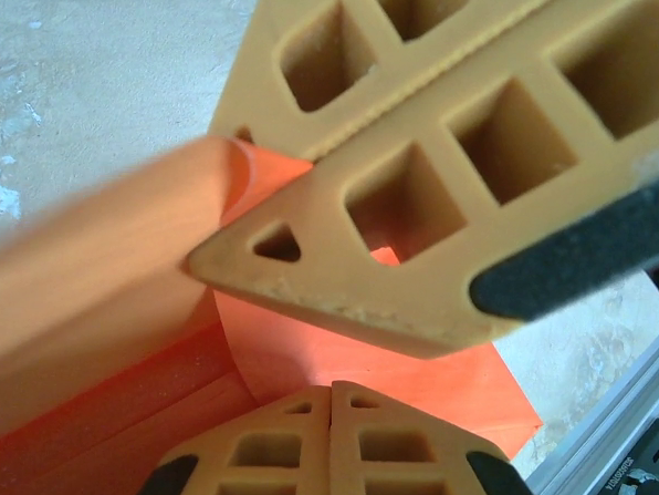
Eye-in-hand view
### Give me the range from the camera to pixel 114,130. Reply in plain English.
It's 22.2 cm away.

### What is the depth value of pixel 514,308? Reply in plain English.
Estimated at 4.1 cm.

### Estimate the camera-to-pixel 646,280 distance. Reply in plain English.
About 45.7 cm from the camera.

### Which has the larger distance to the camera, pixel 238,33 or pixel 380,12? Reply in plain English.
Pixel 238,33 is deeper.

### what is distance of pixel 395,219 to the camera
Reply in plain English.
6.3 cm from the camera.

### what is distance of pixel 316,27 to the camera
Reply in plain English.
Around 5.3 cm.

